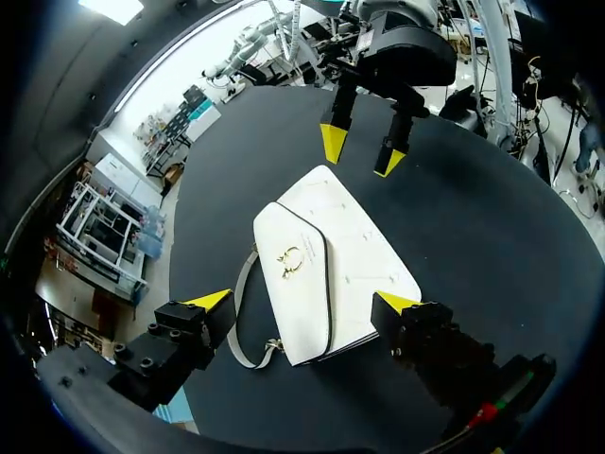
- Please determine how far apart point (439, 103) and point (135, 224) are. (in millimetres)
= 4804
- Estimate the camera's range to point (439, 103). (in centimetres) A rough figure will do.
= 116
